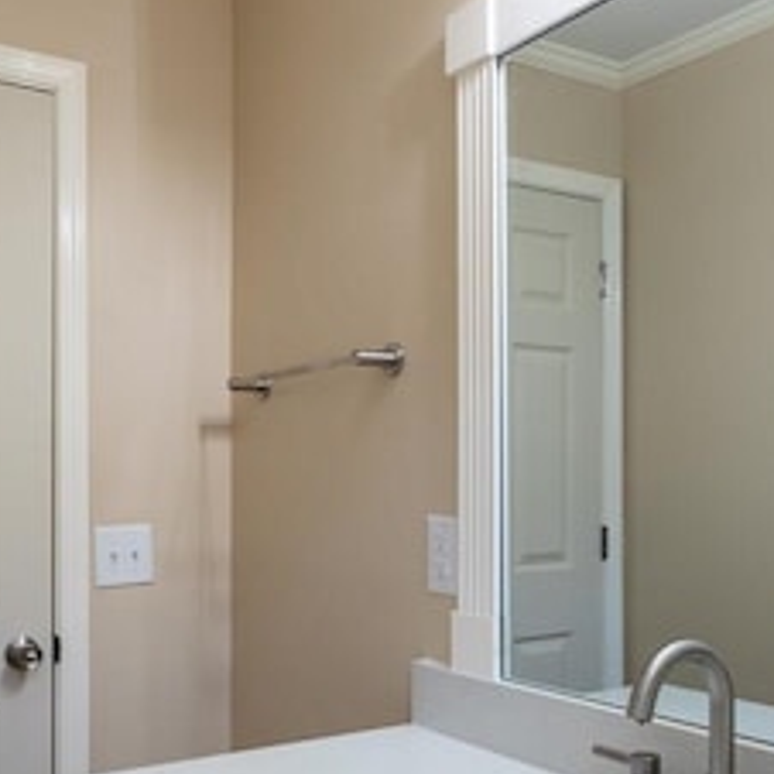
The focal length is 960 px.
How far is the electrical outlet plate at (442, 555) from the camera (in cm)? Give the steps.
Opposite edges: (442, 514), (442, 596)
Actual size ≈ 12.8 cm
Size in pixels = 596 − 514 = 82 px
Depth = focal length × actual size ÷ size in pixels = 960 × 12.8 ÷ 82 = 149.9 cm
